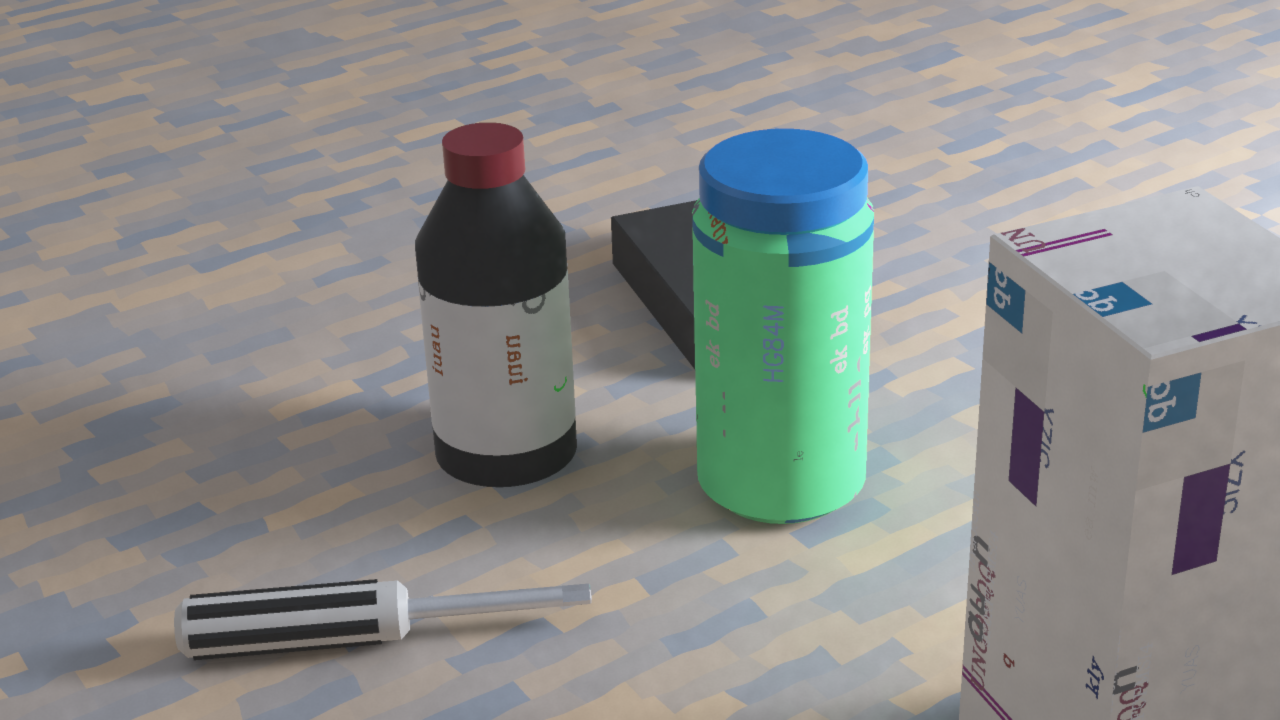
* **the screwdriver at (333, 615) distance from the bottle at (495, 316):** 12.9 cm
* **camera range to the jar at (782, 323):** 71.0 cm
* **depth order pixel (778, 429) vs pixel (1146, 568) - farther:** Pixel (778, 429)
